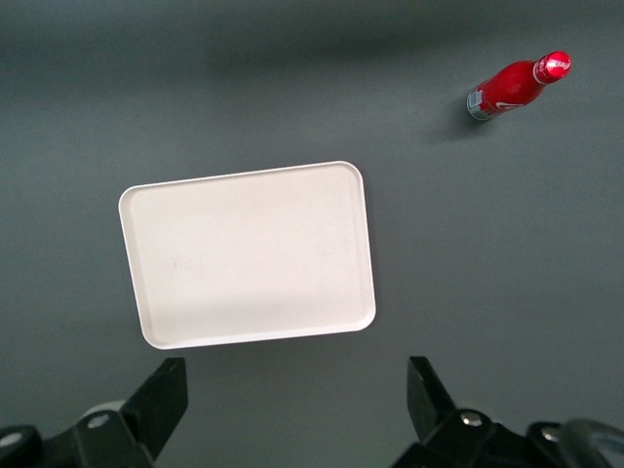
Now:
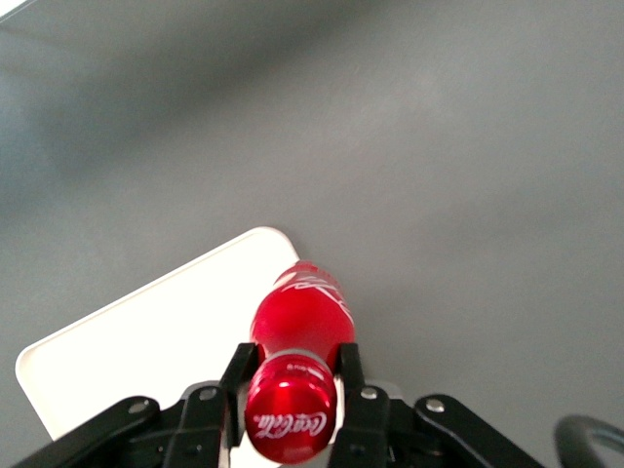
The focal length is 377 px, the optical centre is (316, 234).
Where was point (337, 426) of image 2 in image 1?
moved
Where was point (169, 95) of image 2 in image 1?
[317, 41]
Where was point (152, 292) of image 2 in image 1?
[247, 181]
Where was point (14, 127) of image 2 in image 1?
[189, 17]
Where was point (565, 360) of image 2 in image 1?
[514, 330]
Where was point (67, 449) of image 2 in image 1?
on the gripper
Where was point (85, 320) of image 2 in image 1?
[187, 183]
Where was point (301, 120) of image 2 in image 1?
[405, 98]
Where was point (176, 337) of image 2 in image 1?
[252, 220]
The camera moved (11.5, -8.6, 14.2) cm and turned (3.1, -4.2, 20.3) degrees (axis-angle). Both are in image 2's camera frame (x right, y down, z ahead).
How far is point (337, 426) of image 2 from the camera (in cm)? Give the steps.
Match in image 1: it moved, so can't triangulate
Depth by eye ≈ 11.8 cm
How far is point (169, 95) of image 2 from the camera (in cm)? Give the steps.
Match in image 1: (317, 41)
Lens distortion: small
Without the rotation = (317, 41) rotated by (-3.1, 4.2, -20.3) degrees = (282, 73)
Disparity in x = 282 − 169 = 113 px
Pixels from centre = 282 − 316 = -34 px
Depth = (focal length × move right − pixels from centre × move ahead) ÷ disparity = (377 × 11.5 − (-34) × 14.2) ÷ 113 = (4335.5 − (-482.8)) ÷ 113 = 4818.3 ÷ 113 = 42.6 cm
